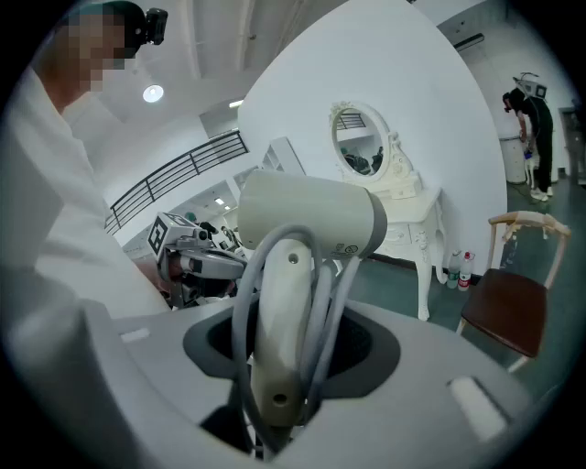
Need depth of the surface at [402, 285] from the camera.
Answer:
roughly 95.2 cm
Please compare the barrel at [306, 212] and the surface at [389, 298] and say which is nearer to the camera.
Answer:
the barrel at [306, 212]
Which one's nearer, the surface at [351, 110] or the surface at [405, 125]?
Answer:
the surface at [405, 125]
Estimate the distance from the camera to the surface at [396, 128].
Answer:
roughly 62.7 cm
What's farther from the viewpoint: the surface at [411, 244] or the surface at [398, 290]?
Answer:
the surface at [398, 290]
